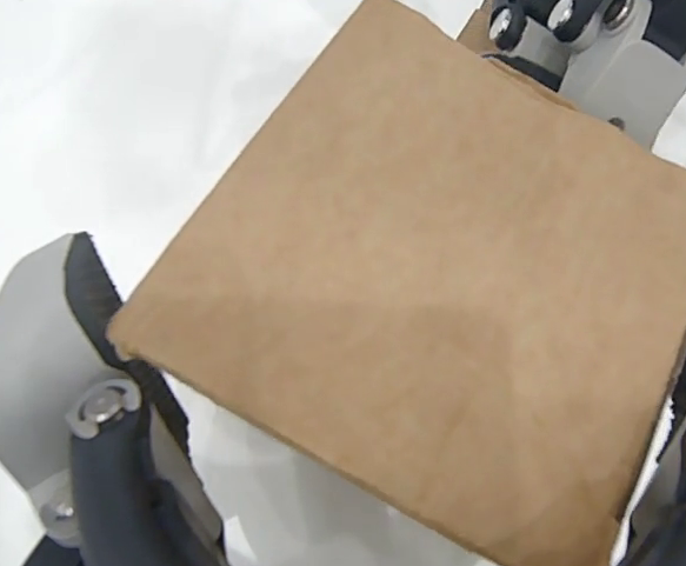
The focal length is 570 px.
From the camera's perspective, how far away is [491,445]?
7.8cm

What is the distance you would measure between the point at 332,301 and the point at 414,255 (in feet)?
0.047

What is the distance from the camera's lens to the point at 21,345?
0.092 meters

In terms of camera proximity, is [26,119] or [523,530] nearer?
[523,530]

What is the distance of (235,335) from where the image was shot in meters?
0.082

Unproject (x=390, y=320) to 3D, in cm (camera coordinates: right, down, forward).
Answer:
(0.7, 0.5, 8.2)

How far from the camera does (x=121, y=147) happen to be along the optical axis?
184mm

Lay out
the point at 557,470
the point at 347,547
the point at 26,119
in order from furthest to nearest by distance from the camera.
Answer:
the point at 26,119 > the point at 347,547 > the point at 557,470

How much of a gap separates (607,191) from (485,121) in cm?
2.4

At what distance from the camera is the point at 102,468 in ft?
0.266

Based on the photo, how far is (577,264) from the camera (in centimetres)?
8.6

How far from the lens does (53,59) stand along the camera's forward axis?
19.5 cm

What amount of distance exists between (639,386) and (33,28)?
0.215 meters

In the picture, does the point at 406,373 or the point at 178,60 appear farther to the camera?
the point at 178,60

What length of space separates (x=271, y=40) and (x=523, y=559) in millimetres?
179

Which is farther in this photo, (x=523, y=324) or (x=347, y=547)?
(x=347, y=547)

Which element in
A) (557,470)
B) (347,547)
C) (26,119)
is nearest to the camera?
(557,470)

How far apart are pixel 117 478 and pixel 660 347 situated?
0.081 meters

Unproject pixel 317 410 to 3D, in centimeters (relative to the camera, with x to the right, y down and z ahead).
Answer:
(-0.3, 1.7, 7.8)

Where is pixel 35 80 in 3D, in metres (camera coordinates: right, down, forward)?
(-0.100, -0.066, 0.192)

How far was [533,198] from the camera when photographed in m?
0.089

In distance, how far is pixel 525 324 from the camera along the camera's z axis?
82mm

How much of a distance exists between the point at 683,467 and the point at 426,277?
4.8 centimetres
